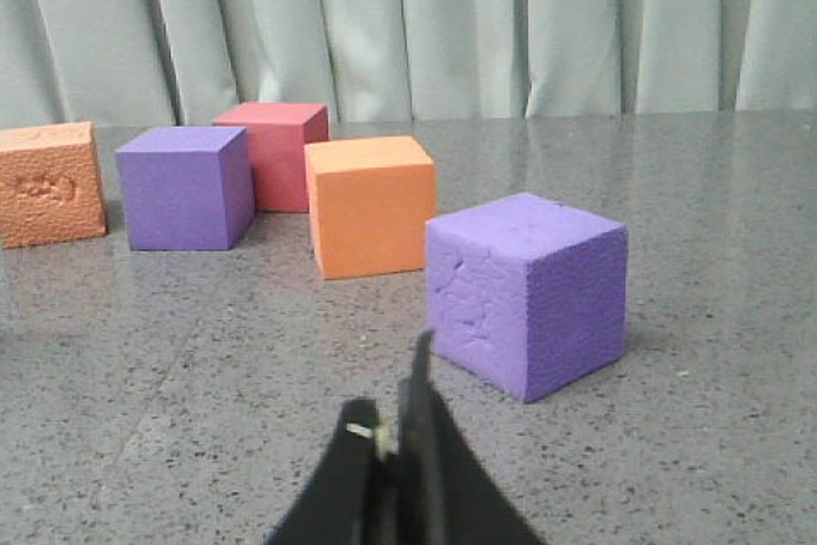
1. Width of the purple cube at (527,270) please.
7.9 cm
2. Checking: how far is the block at (371,185) from my camera right now?
42.4 cm
3. Could you tell me whether the block at (371,185) would fit into a gap 9 cm wide? (yes/no)
yes
4. What distance separates the purple cube at (527,270) from the camera?
30.0 cm
